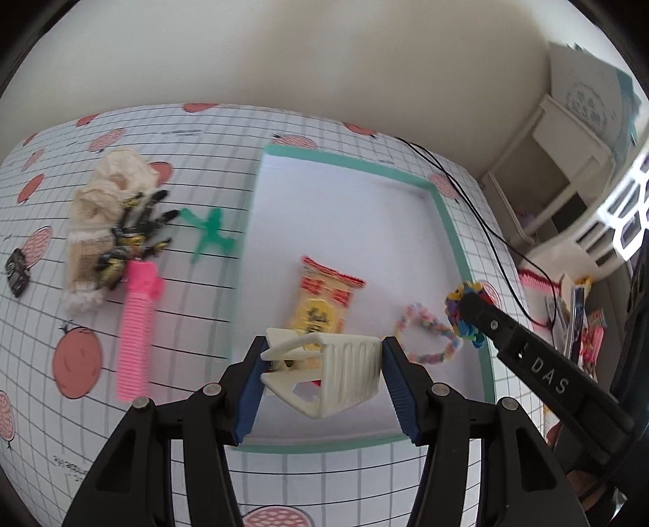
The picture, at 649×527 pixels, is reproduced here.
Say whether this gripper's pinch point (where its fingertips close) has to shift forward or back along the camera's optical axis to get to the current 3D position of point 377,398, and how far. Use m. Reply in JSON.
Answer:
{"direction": "forward", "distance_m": 0.048}

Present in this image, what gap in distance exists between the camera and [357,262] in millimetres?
233

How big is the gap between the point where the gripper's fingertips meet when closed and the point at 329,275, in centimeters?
7.6

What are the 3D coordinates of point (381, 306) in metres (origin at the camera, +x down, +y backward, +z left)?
(0.024, -0.218, -0.053)

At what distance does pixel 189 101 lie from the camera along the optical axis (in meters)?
0.35

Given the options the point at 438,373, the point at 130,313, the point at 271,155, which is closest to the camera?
the point at 130,313

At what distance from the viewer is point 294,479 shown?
0.14 m

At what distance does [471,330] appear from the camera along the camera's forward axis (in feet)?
0.49

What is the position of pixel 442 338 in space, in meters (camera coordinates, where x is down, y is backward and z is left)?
(0.057, -0.219, -0.116)

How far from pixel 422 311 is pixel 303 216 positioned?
14.8cm

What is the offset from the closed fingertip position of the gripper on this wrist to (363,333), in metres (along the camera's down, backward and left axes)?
(0.009, -0.071, -0.034)

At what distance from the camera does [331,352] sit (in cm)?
9.0

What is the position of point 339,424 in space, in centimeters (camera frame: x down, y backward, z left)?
(10.7, -16.3, -1.3)

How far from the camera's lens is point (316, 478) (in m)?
0.14

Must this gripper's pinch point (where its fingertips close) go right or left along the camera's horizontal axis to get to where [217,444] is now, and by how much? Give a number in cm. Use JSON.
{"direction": "left", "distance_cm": 2.8}

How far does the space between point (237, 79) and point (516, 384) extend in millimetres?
637

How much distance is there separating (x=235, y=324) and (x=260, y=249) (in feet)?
0.23

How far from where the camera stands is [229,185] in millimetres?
245

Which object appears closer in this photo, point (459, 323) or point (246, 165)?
point (459, 323)

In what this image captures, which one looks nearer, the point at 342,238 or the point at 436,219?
the point at 342,238

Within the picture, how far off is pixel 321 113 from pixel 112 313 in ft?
1.51

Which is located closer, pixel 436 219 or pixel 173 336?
pixel 173 336

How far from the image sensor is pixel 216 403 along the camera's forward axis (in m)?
0.07

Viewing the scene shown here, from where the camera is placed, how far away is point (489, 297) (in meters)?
0.15

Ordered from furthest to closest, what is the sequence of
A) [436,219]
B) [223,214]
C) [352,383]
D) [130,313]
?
1. [436,219]
2. [223,214]
3. [130,313]
4. [352,383]

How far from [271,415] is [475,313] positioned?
153 mm

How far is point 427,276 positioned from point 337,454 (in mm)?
192
